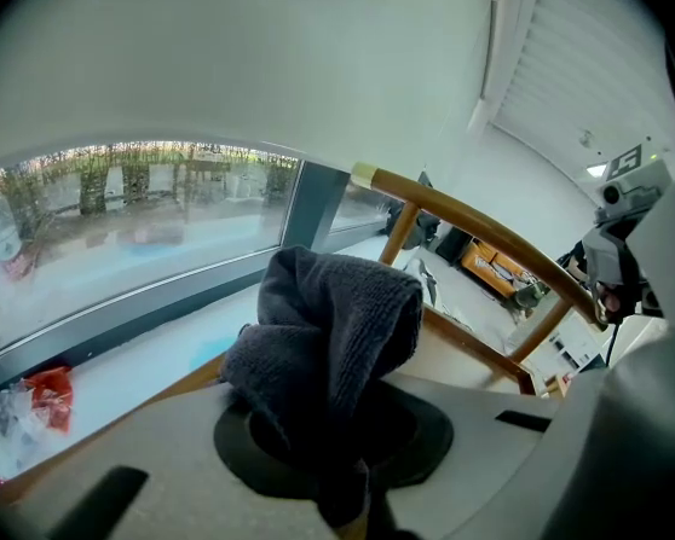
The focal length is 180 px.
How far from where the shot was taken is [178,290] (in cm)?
33.0

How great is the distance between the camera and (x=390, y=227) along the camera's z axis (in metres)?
1.327

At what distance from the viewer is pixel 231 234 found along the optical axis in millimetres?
476

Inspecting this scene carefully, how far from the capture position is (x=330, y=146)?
31.2 cm

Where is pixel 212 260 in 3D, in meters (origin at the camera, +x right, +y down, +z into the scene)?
(-0.345, -0.028, 0.442)

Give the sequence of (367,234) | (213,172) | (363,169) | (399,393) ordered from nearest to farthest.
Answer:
(399,393)
(363,169)
(213,172)
(367,234)

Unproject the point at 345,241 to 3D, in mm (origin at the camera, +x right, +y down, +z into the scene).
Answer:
(43, -158, 986)

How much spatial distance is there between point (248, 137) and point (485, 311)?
119.29 inches

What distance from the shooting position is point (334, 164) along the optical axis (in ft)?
1.165

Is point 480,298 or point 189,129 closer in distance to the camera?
point 189,129

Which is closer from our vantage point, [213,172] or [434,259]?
[213,172]

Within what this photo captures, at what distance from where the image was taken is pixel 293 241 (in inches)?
23.86

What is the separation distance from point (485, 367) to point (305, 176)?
58.2 centimetres

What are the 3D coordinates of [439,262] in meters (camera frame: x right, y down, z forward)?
(1.780, -0.130, 2.981)

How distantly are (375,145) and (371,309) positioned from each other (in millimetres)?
515

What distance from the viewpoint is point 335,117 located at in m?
0.274

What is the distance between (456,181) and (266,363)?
134.56 inches

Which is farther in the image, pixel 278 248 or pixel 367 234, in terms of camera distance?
pixel 367 234

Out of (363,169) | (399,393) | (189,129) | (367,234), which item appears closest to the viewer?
(399,393)

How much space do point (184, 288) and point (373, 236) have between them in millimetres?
1155

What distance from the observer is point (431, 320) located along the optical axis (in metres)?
0.213

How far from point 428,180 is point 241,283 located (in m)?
1.576

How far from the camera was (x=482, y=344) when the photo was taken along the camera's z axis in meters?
0.190
